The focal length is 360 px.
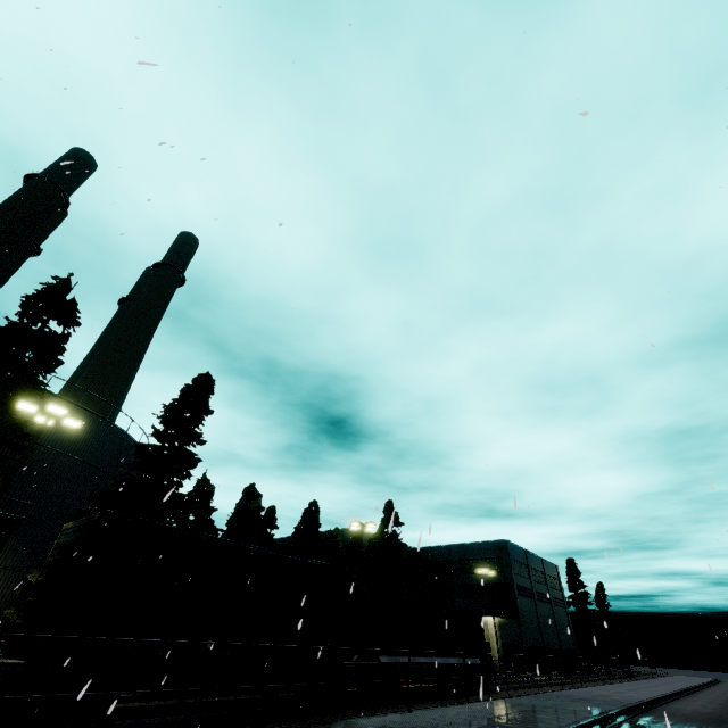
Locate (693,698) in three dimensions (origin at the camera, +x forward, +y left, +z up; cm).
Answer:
(3014, -2727, -2774)

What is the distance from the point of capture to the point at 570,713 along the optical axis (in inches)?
679

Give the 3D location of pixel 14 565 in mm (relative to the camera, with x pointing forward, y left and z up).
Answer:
(19375, 18618, -10747)

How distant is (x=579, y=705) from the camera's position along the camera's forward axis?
787 inches

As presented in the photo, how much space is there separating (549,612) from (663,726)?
49044mm

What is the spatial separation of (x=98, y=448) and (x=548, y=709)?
30.2 meters

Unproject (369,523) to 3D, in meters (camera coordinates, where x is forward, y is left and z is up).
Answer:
(29.52, -0.42, -12.96)

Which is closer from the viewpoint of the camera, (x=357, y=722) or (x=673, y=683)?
(x=357, y=722)

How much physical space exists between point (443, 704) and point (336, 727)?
32.0 ft

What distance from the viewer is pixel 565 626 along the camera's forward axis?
6166 centimetres

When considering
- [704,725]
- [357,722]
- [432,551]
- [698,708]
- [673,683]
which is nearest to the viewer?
[357,722]

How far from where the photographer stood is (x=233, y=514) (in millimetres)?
43219

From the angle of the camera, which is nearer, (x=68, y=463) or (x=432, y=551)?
(x=68, y=463)

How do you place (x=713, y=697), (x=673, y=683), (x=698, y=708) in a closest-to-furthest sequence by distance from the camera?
(x=698, y=708) < (x=713, y=697) < (x=673, y=683)

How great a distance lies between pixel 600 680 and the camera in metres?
38.1

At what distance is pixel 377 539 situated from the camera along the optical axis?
3734 cm

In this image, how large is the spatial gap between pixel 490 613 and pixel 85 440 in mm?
53818

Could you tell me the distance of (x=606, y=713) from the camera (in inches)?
698

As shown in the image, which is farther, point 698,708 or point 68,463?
point 698,708

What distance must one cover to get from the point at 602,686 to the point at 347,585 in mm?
33005

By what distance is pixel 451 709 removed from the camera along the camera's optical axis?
1641 cm

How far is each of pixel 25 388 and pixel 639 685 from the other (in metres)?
57.7

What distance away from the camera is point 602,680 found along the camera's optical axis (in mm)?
38531
